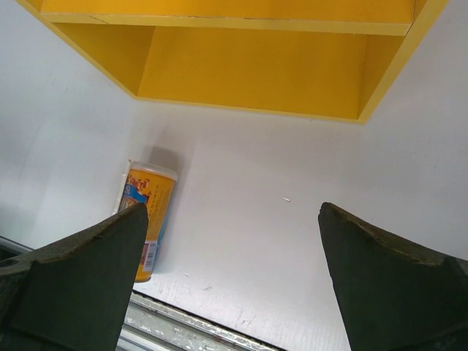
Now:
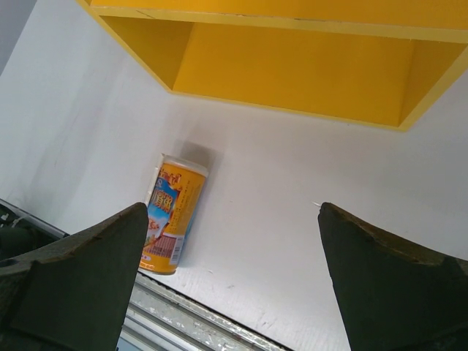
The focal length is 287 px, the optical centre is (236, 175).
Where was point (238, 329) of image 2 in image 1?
[218, 330]
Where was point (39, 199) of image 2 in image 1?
[2, 217]
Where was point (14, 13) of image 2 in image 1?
out of view
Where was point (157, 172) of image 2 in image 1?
[125, 178]
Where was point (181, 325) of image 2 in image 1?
[161, 333]
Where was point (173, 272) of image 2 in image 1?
[148, 279]
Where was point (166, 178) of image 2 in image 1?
[134, 184]
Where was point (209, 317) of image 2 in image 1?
[188, 321]
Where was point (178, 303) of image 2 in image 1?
[156, 311]
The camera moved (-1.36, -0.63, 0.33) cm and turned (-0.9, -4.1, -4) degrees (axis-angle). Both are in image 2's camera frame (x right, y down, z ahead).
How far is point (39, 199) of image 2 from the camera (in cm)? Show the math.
Same point in image 1: (2, 217)
Lens distortion: small
Corrected for the turn = (2, 217) rotated by (0.9, 4.1, 4) degrees = (33, 195)
Parallax in x = 33 - 39 = -6 px, too small to triangulate
Depth: about 48.1 cm
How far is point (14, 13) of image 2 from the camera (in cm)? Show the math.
Same point in image 1: out of view, so can't triangulate
Depth: about 59.5 cm
